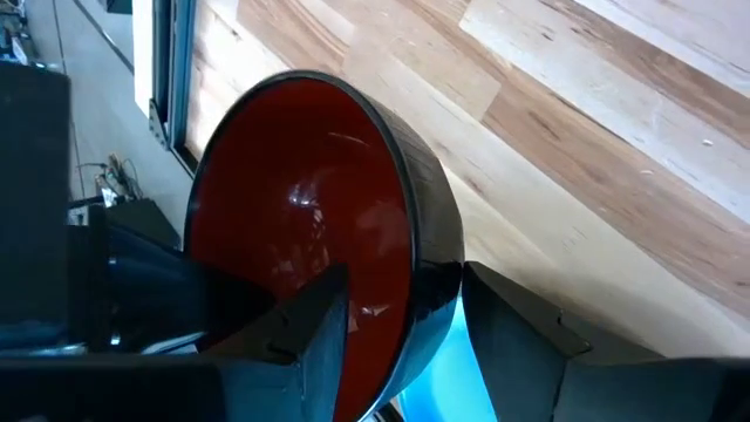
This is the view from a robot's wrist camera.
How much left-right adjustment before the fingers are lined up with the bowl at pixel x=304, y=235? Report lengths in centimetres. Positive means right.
-4.3
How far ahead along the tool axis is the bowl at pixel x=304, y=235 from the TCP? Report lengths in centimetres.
6.0
